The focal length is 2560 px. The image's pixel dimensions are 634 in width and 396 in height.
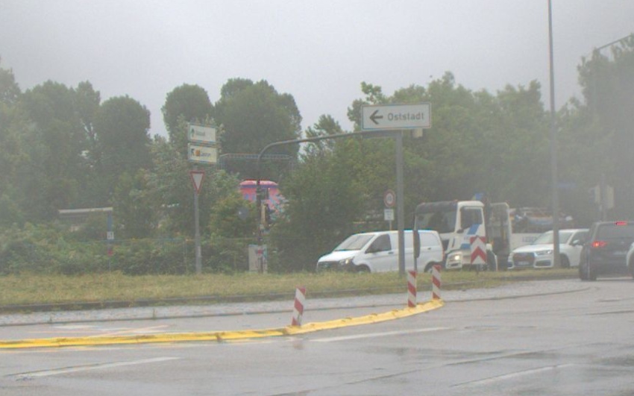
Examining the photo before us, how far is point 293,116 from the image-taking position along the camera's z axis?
45748 millimetres

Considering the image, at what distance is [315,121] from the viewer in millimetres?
45714

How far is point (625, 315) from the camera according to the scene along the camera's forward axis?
3354cm

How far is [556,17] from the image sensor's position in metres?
45.4

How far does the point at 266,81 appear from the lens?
151 feet

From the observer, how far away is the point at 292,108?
45832 mm

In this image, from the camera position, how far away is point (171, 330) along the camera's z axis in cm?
3117
